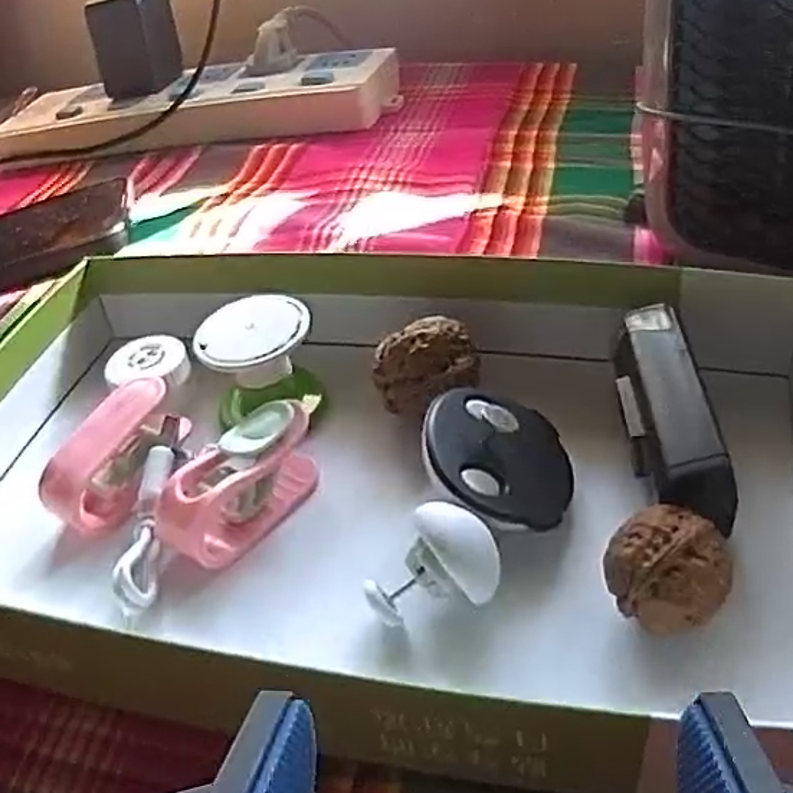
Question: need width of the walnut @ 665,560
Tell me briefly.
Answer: The walnut @ 665,560 has a width of 0.028 metres.

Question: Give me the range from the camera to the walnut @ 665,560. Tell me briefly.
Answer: The distance from the camera to the walnut @ 665,560 is 0.182 metres.

